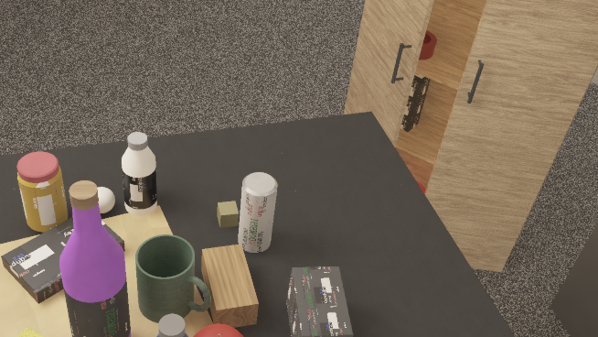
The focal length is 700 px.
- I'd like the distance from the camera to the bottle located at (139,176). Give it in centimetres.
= 110
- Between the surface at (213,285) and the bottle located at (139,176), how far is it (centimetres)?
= 22
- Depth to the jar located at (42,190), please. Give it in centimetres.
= 105
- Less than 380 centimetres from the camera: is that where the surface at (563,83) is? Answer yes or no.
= Yes
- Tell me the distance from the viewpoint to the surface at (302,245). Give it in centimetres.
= 115
